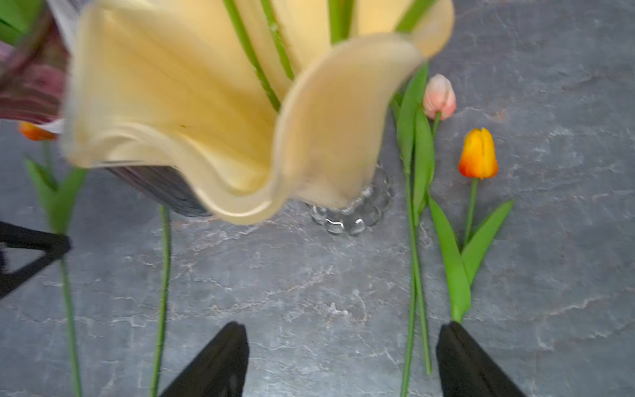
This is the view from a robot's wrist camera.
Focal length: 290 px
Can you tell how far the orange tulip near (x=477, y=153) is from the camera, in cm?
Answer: 25.1
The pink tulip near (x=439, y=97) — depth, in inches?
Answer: 10.9
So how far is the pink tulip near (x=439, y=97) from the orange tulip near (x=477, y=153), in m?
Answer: 0.066
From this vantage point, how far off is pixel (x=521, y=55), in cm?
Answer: 29.5
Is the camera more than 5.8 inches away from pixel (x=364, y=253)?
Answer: yes
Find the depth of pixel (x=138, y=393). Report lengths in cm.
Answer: 31.4
